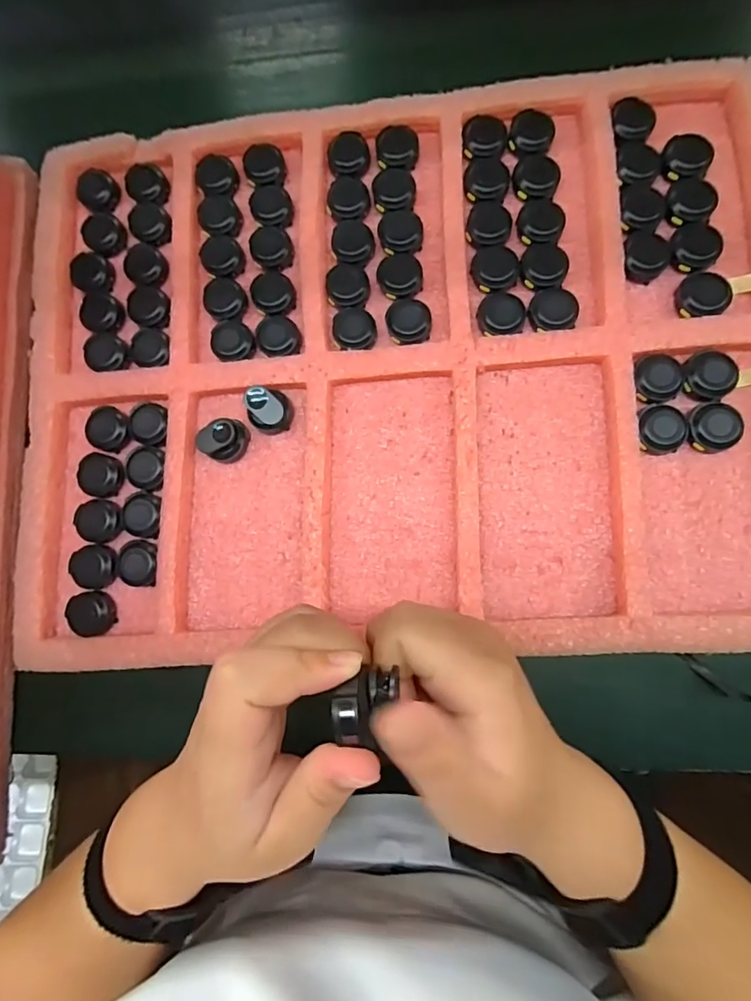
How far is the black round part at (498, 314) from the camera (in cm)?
32.2
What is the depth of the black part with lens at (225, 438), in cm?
32.8
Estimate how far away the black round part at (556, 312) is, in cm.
31.8
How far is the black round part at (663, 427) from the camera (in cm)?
30.5
